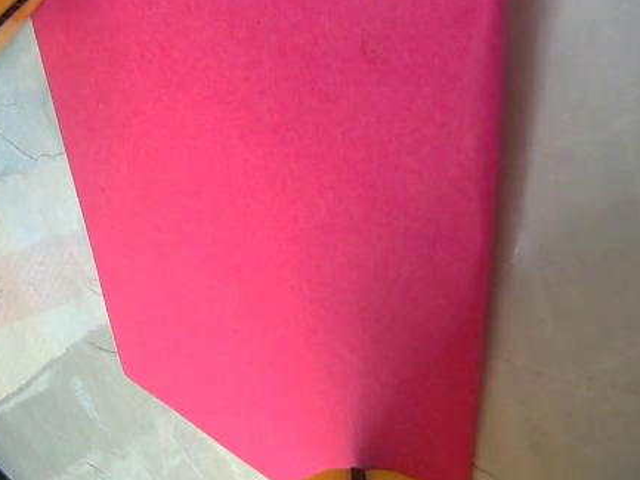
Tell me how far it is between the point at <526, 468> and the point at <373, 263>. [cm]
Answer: 3.1 centimeters
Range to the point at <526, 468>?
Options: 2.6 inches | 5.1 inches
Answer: 2.6 inches
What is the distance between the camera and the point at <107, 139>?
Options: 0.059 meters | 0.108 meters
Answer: 0.108 meters
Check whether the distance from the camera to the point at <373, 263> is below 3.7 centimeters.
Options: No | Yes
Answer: No
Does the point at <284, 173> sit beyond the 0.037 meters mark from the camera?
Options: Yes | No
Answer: Yes
